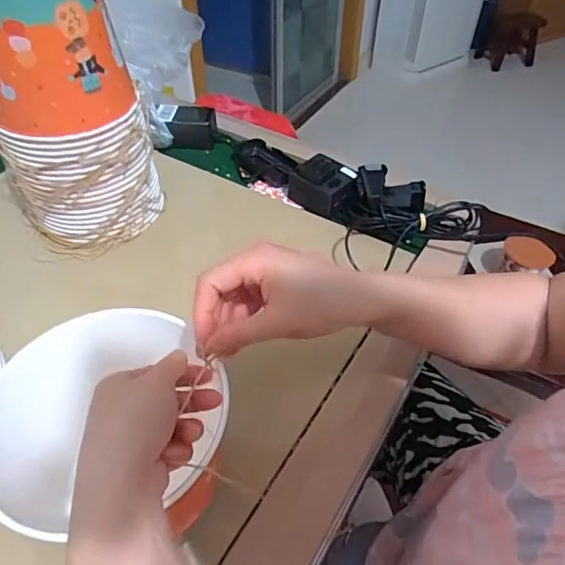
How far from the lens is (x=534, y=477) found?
0.31m

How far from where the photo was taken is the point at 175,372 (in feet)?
1.03

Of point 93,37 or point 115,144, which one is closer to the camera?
point 93,37

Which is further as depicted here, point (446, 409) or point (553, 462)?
point (446, 409)

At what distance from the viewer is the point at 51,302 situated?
1.953ft

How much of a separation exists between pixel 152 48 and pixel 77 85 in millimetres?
514

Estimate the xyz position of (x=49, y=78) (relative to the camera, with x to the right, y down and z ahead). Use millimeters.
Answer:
(-225, -196, 460)

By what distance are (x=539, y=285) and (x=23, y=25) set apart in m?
0.50

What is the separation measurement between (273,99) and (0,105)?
2.49 m

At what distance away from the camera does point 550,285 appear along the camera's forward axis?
1.286 ft

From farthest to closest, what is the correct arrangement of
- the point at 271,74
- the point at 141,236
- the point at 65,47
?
the point at 271,74
the point at 141,236
the point at 65,47

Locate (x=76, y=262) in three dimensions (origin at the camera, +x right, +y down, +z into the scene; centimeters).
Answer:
(-26.0, -2.5, 59.8)

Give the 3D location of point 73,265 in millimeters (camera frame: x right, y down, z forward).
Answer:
(-264, -22, 598)

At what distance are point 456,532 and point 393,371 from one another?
0.515 ft

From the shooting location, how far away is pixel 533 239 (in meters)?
1.11

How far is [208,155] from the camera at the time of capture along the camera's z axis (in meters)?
0.79

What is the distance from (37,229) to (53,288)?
8.7cm

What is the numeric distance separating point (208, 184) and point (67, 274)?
239 millimetres

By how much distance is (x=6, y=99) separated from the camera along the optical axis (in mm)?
473

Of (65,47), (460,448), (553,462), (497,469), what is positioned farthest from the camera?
(460,448)

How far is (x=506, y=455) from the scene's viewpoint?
13.92 inches

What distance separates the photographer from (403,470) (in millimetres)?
633

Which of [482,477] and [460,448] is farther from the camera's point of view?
[460,448]
